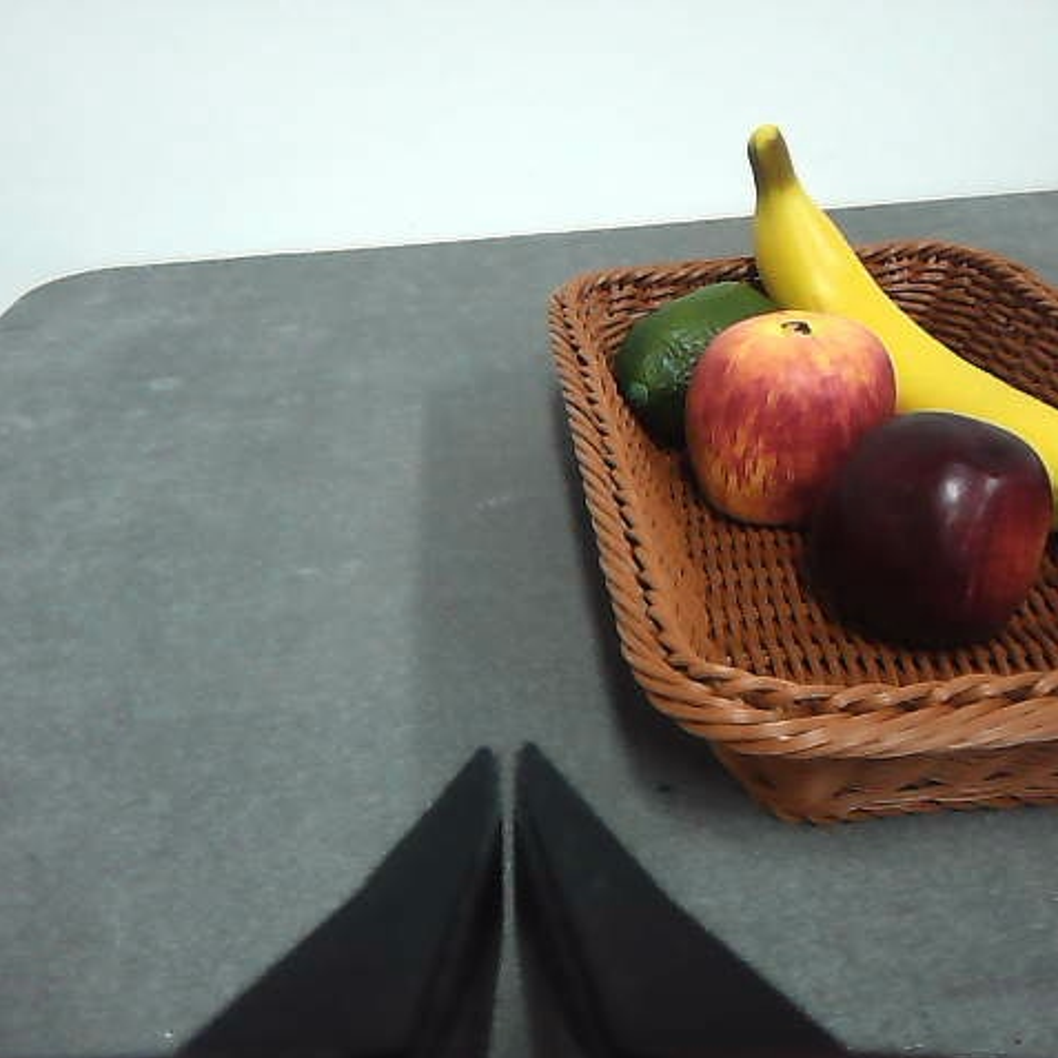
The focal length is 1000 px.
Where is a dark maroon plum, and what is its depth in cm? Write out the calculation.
Pixel: (930, 529)
Opposite edges: (898, 645), (959, 415)
Size in the image = √((959 − 898)² + (645 − 415)²) = 238 px
Physical size ≈ 6.7 cm
Depth = focal length × physical size / size in the image = 1000 × 6.7 / 238 = 28.2 cm
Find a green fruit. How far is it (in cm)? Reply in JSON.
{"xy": [684, 344], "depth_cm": 38.2}
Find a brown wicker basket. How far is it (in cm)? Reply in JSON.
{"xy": [848, 710], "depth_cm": 21.0}
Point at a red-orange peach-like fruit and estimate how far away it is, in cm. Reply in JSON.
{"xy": [784, 413], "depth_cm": 31.9}
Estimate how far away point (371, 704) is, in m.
0.307
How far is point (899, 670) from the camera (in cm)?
29.1
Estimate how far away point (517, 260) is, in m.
0.671
